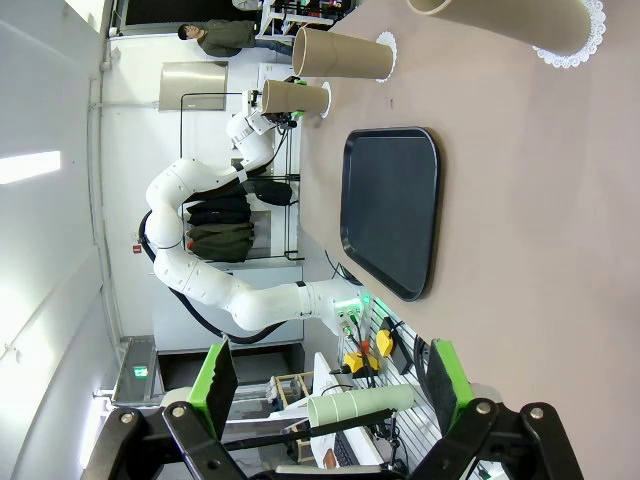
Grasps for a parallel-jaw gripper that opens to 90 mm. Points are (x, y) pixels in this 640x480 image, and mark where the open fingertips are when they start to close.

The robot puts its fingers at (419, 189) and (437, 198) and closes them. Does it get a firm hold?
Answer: No

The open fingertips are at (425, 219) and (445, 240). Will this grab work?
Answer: Yes

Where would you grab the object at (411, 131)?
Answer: [[429, 201], [447, 212]]

